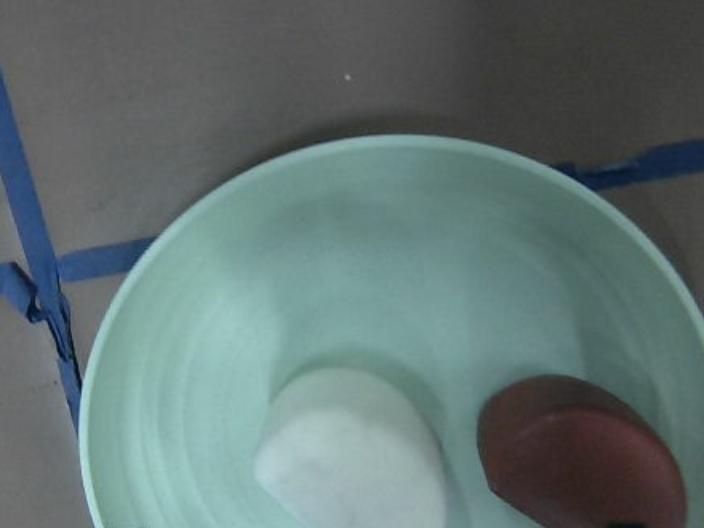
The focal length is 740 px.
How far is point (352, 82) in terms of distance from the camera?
23.1 centimetres

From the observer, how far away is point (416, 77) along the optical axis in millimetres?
231

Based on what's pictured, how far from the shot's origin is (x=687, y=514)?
0.220 m

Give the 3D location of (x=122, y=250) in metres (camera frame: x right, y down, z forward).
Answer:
(-0.076, -0.005, 0.244)

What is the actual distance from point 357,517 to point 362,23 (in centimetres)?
14.7

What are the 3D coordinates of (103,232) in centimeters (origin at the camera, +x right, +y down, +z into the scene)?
(-8.2, -1.0, 24.2)

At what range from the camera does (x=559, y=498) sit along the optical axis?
0.216 m

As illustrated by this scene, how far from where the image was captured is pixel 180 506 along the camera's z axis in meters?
0.249

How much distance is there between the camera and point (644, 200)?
238 millimetres

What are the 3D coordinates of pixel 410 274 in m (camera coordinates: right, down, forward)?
(0.019, 0.003, 0.238)

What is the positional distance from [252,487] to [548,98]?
160mm

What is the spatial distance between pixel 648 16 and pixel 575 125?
0.037m

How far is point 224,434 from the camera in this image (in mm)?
249

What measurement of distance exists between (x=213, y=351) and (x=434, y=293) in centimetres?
7.4

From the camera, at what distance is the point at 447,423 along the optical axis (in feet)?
0.816

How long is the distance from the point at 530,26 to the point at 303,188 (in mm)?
84

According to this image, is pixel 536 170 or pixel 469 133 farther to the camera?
pixel 469 133

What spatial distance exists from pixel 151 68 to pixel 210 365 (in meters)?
0.097

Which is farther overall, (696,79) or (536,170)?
(696,79)

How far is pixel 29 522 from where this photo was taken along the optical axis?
10.42 inches
